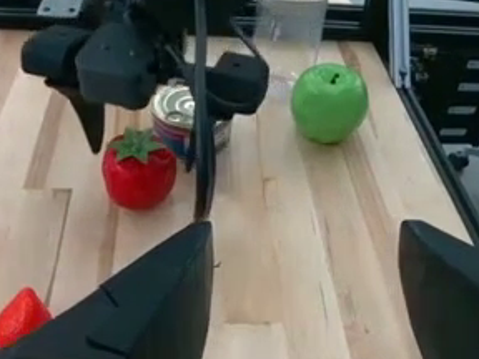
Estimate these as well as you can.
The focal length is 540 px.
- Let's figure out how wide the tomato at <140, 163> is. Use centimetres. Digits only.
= 6.4
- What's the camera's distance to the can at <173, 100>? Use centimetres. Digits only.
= 53.7
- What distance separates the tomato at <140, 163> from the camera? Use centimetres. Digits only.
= 44.3
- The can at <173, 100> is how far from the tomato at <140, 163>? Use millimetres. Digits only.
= 112
